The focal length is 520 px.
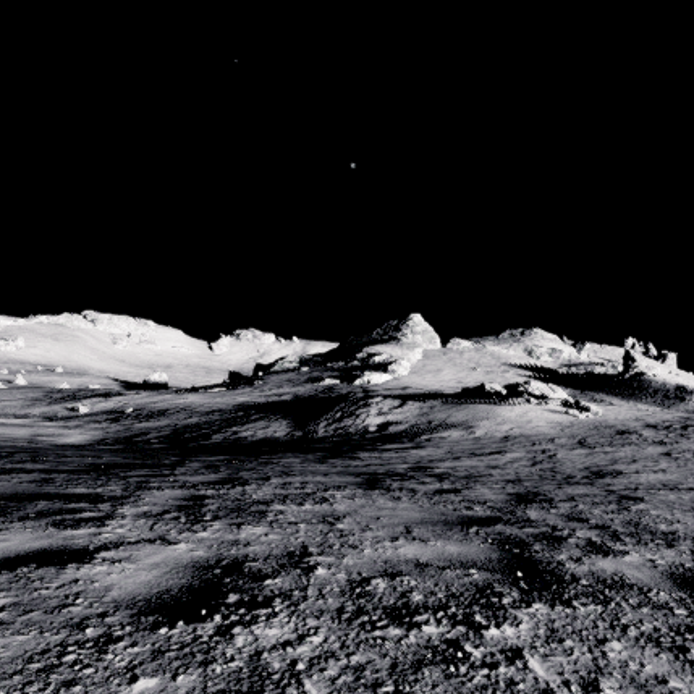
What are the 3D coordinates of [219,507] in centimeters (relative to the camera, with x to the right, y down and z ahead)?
(-120, 152, 461)

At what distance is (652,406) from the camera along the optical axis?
4844cm

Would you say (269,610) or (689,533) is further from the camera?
(689,533)

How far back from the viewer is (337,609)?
2394mm

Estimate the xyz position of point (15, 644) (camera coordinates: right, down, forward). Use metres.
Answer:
(-1.22, 1.11, 1.70)

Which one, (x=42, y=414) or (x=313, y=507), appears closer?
(x=313, y=507)

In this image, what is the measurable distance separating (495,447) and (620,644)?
15.9 metres

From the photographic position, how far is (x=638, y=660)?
2185mm

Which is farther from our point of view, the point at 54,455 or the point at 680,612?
the point at 54,455

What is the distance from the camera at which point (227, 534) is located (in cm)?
359

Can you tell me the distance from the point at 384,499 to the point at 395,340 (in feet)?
227

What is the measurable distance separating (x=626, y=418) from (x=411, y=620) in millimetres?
29653

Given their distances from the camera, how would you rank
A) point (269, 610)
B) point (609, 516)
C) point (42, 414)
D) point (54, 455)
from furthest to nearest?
1. point (42, 414)
2. point (54, 455)
3. point (609, 516)
4. point (269, 610)

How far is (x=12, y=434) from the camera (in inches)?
851

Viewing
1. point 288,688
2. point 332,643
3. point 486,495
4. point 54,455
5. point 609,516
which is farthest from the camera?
point 54,455

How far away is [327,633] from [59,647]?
1.06 metres

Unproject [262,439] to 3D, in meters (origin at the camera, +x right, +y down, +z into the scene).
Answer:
(-3.96, 4.44, 23.40)

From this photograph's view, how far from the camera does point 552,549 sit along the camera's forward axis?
4156 mm

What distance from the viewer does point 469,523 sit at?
4978mm

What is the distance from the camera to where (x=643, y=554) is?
4.30 m

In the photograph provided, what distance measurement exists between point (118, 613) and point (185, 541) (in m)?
1.26

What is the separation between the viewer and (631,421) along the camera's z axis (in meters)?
26.8

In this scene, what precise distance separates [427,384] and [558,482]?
143 feet
